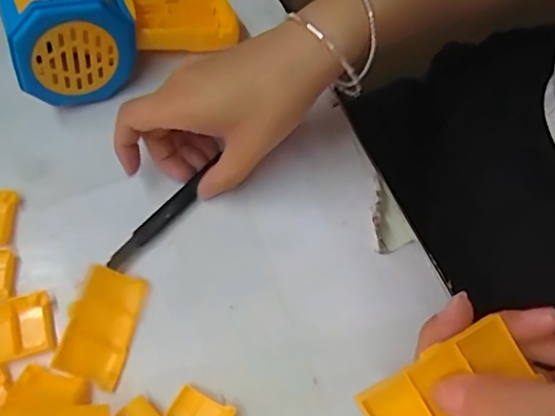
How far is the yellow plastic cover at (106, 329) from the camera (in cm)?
28.7
